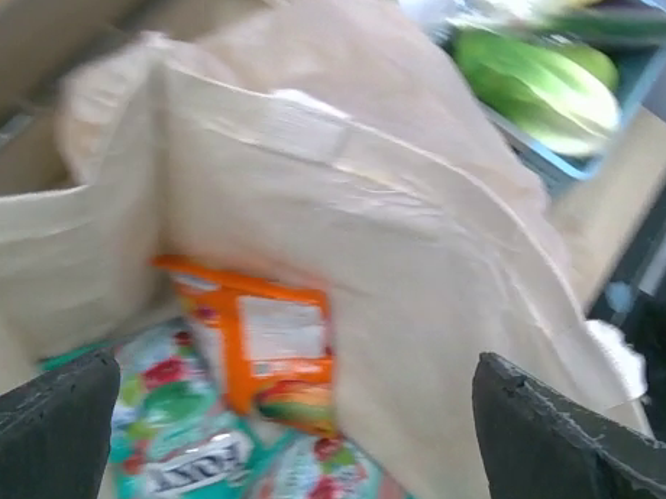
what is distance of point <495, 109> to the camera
60.7cm.
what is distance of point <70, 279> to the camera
33.5cm.
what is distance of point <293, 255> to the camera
39.6cm.
